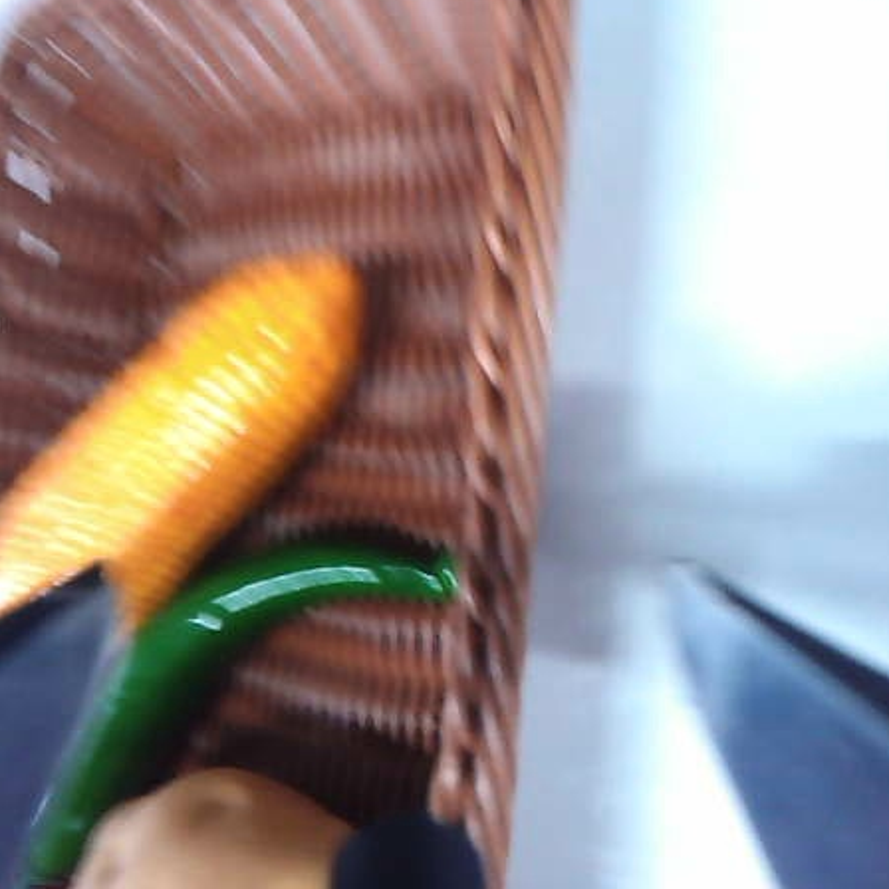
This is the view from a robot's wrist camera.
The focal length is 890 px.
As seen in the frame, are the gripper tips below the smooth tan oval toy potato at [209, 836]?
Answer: No.
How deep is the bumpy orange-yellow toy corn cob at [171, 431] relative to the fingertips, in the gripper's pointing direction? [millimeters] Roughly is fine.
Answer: The fingertips would come level with the bumpy orange-yellow toy corn cob at [171, 431] after a forward move of 95 mm.
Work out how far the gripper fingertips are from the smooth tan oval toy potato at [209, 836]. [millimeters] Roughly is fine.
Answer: Distance from the fingertips to the smooth tan oval toy potato at [209, 836]: 73 mm.
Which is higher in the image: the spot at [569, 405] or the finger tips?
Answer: In the image, the spot at [569, 405] appears higher than the finger tips.
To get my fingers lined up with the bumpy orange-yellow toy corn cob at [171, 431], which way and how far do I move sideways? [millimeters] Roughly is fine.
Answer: In the left-right direction, the bumpy orange-yellow toy corn cob at [171, 431] is displaced from the claw by 56 mm left.
